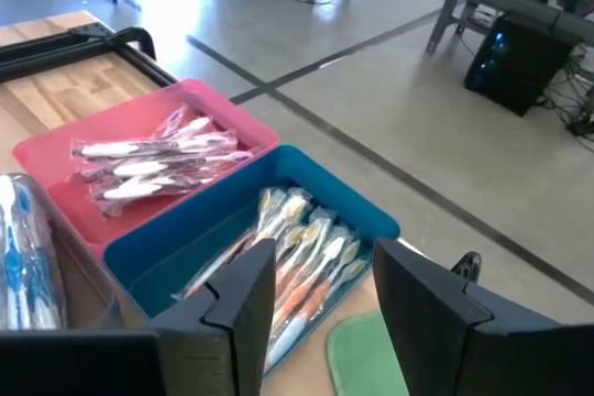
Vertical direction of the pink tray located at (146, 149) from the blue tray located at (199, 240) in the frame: up
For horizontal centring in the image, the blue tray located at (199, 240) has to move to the right.
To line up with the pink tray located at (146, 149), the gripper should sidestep left.
